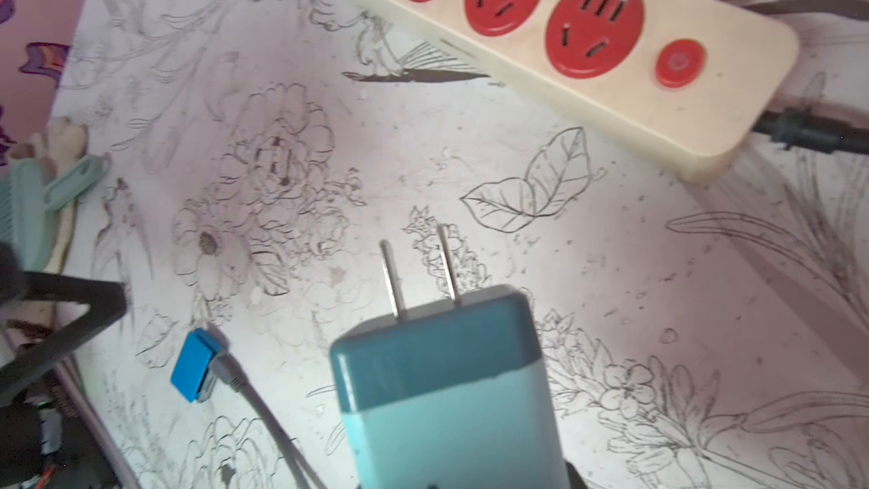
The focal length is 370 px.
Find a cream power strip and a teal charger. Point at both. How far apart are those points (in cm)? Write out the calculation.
Cream power strip: pixel (658, 63), depth ~ 13.3 cm
Teal charger: pixel (440, 373), depth ~ 7.0 cm
Offset in the image plane ~ 11.4 cm
Depth offset = 13.3 - 7.0 = 6.3 cm
Total distance = sqrt(offset in the image plane**2 + depth offset**2) = sqrt(11.4**2 + 6.3**2) = 13.0 cm
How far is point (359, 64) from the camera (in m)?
0.232
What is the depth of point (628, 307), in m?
0.160
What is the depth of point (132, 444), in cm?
30.0
